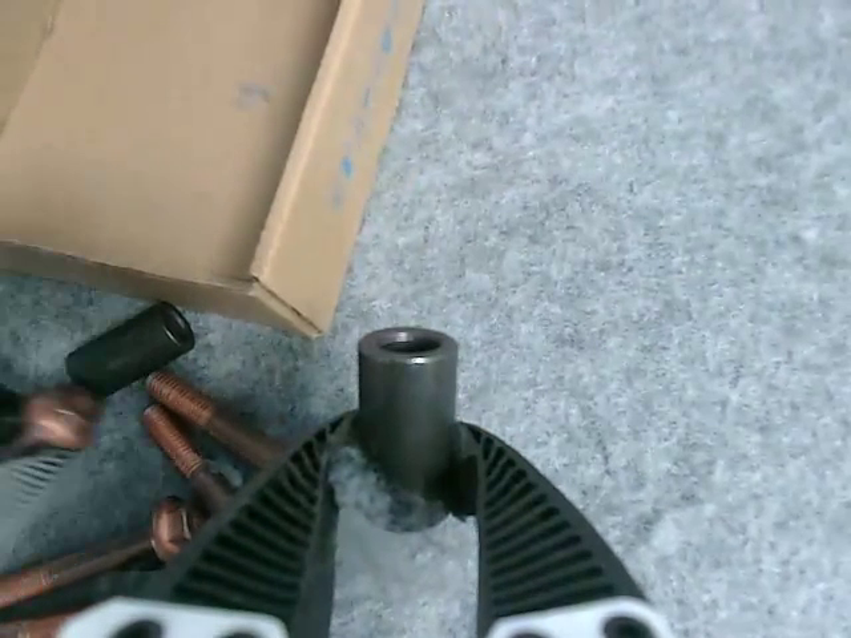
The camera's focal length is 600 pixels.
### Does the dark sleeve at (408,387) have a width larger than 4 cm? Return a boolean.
False

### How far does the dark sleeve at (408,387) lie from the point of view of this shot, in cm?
Roughly 10.5 cm

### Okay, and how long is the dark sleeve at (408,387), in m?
Roughly 0.031 m

